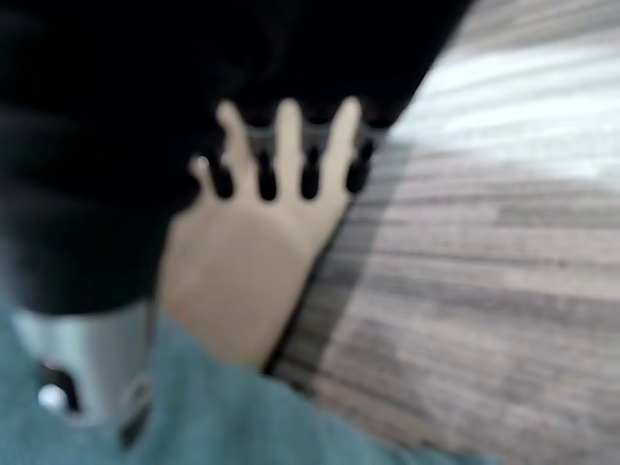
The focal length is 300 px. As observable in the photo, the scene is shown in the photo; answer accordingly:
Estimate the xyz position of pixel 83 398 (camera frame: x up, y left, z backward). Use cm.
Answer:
(-4.3, 6.0, -8.7)

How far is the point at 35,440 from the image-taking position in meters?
0.118

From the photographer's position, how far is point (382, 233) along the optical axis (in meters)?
0.546

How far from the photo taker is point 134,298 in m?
0.074

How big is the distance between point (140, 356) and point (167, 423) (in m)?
0.069

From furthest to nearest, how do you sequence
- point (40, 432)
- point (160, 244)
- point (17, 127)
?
point (40, 432), point (160, 244), point (17, 127)

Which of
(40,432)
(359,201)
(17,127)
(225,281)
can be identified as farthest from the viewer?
(359,201)

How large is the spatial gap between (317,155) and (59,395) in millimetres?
110

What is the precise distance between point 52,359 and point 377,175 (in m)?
0.676

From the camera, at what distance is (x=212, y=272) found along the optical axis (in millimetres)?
365

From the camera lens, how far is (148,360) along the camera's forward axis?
10.0cm

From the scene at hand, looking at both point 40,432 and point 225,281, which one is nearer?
point 40,432

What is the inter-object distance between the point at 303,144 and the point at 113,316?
82 mm

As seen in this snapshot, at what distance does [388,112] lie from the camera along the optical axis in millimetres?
86

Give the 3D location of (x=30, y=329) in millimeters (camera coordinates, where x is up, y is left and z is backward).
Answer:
(-19, 62, -71)

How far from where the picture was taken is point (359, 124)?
0.321 ft

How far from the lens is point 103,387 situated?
0.087 m

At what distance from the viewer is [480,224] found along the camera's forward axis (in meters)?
0.458

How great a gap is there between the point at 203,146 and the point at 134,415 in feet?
0.298

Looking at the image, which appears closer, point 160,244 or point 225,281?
point 160,244

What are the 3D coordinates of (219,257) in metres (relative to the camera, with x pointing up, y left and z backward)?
(-0.012, 0.092, -0.370)

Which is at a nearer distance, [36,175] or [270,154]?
[36,175]

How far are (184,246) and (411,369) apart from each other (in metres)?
0.305
